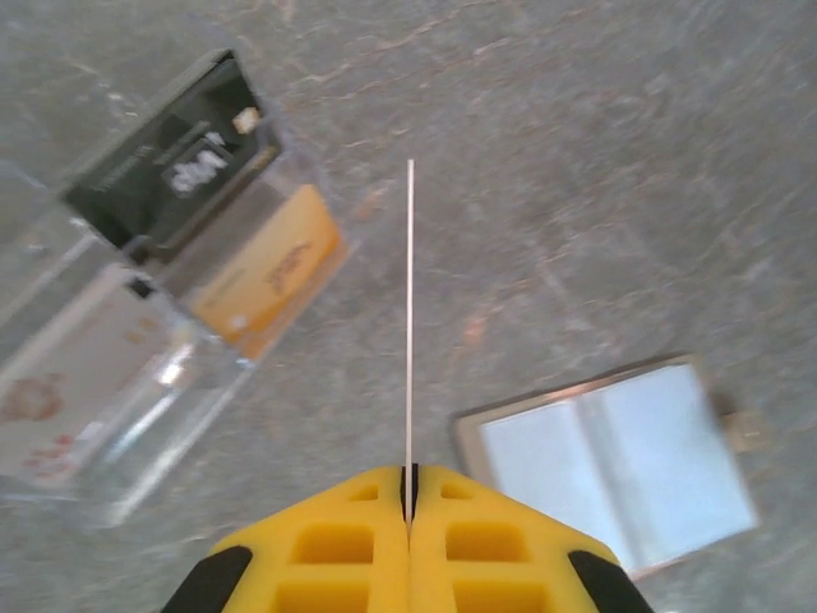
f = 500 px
Operator: Quick question, how long is the gold card seen at (257,294) (meters)? Tell me briefly.
Robot: around 0.085 metres
Operator: Which has more distance from the camera: the white credit card seen at (64,383) or the gold card seen at (257,294)? Tell me briefly.
Robot: I think the gold card.
